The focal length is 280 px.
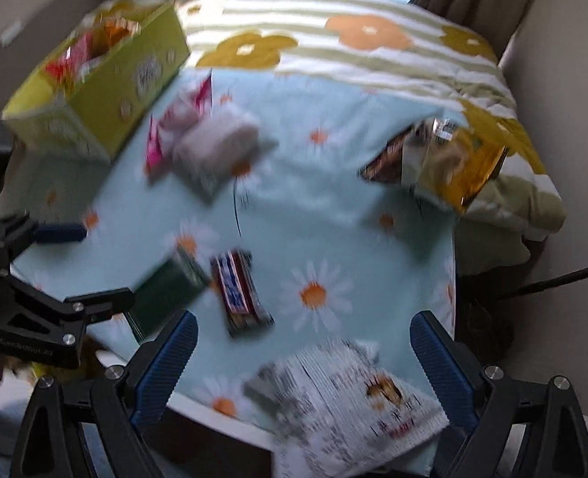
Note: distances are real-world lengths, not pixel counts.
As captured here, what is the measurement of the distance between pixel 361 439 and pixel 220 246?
0.666ft

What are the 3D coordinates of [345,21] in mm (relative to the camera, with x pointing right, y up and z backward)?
(169, 733, -709)

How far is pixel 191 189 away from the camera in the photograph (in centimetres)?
28.5

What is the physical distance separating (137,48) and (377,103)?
331 millimetres

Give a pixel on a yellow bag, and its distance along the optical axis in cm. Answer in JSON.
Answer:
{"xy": [459, 165], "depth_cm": 18.8}

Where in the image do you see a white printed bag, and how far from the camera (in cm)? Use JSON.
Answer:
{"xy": [346, 408], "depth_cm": 13.2}

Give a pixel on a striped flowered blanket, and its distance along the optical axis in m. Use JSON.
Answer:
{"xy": [346, 39], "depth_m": 0.671}

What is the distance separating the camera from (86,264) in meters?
0.259

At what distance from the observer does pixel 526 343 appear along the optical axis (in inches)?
19.18

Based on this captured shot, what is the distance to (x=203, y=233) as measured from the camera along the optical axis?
10.42 inches

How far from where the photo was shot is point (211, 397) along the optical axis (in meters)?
0.202

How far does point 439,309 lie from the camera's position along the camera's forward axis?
0.177 meters

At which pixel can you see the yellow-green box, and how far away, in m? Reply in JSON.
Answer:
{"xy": [121, 79], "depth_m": 0.259}

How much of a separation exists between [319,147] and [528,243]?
0.652m

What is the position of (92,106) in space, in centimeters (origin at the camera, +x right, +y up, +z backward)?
(-23.9, 15.5, -23.4)

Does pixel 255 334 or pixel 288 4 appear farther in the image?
pixel 288 4

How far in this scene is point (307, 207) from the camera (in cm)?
26.8

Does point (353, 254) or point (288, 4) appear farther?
point (288, 4)

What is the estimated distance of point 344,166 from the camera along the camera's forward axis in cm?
28.4

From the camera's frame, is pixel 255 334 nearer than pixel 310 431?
No

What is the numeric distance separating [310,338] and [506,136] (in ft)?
1.901
